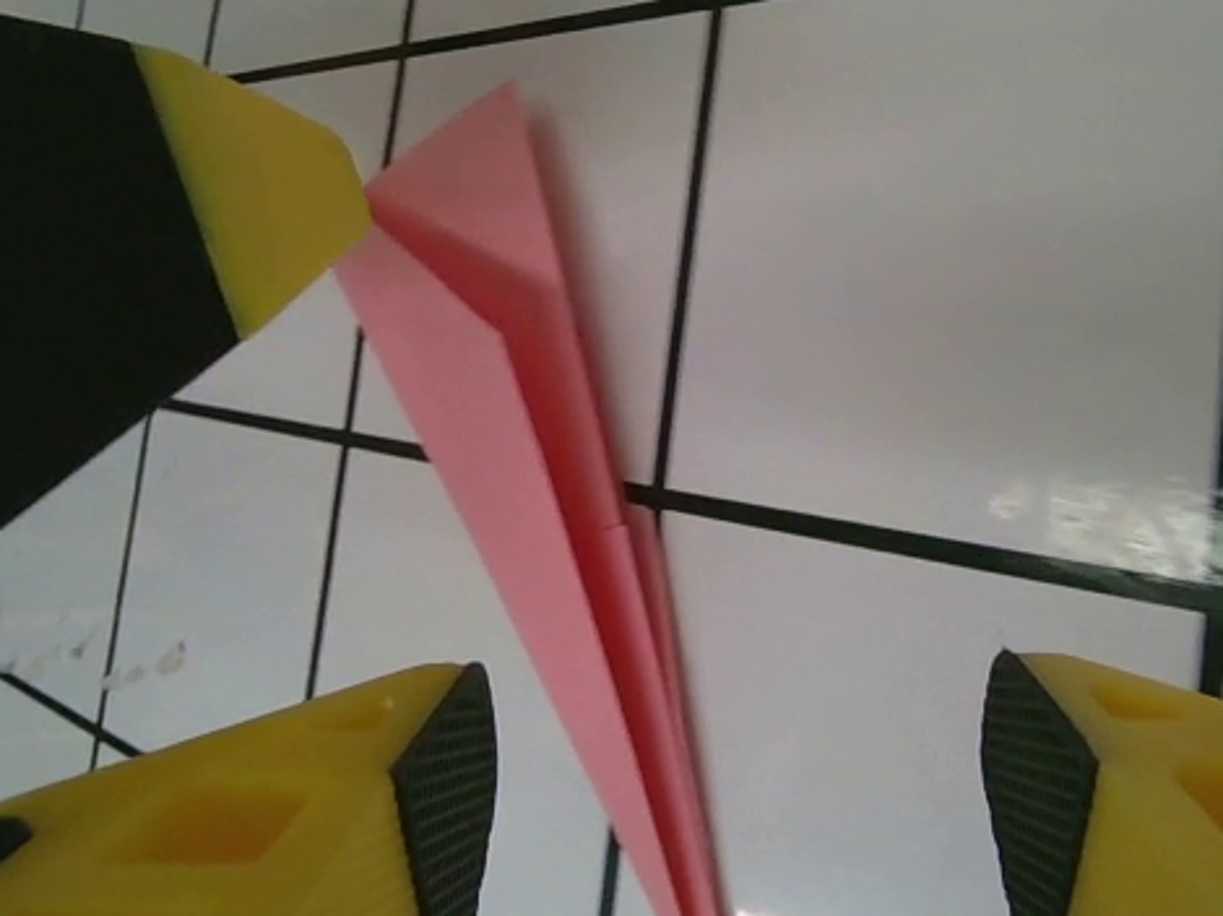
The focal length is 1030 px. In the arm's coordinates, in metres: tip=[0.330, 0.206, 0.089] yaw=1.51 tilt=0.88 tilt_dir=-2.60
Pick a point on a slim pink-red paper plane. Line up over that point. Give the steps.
Slim pink-red paper plane: pixel (454, 284)
Where the gripper would land: (1030, 651)
Error right in the picture ≈ -0.124 m
Error up in the picture ≈ 0.077 m
Picture right, in the arm's axes = (cos(yaw), sin(yaw)) = (cos(1.51), sin(1.51)) = (0.061, 0.998)
Picture up, in the arm's axes = (-sin(yaw), cos(yaw)) = (-0.998, 0.061)
Move = error right × picture right + error up × picture up = -0.124 × (0.061, 0.998) + 0.077 × (-0.998, 0.061) = (-0.084, -0.119) m
Target = tip + move = (0.330, 0.206) + (-0.084, -0.119) = (0.246, 0.087) m
Length of the move = √((-0.084)² + (-0.119)²) = 0.146 m
Lined up before moving (within 0.02 m)? 0.146 ≥ 0.02, so no
